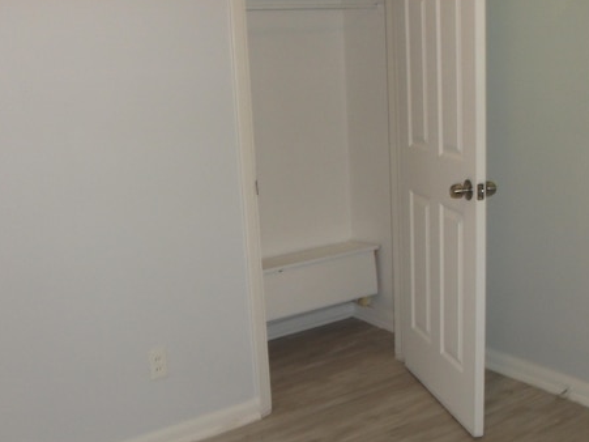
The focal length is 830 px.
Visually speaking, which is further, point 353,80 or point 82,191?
point 353,80

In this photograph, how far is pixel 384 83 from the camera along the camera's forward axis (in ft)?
12.9

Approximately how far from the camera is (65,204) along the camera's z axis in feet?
9.29

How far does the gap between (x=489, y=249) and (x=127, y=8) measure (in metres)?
1.77

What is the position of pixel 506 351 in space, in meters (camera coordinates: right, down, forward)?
(0.92, 0.56, 3.56)

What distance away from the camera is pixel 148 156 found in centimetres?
297

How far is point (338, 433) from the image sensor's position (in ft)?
10.3

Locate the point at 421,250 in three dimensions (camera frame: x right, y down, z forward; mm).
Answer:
(520, 120, 3393)

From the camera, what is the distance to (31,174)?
2.76 meters

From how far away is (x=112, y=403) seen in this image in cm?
301

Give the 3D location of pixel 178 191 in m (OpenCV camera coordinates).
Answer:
(-0.42, -0.11, 3.04)

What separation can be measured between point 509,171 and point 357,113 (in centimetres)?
100

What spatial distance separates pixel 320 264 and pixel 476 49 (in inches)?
63.2

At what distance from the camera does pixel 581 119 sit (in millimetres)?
3076

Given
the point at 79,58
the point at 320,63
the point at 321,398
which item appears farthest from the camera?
the point at 320,63

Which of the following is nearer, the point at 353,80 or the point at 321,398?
the point at 321,398

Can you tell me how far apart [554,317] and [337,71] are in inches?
65.0

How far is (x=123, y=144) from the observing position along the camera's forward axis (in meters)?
2.92

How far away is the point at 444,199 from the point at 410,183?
1.24 ft

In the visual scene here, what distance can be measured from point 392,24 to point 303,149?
0.87 m

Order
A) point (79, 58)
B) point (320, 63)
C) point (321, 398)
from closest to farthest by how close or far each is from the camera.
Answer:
point (79, 58) < point (321, 398) < point (320, 63)

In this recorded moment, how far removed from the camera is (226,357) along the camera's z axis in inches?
128

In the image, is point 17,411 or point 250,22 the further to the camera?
point 250,22
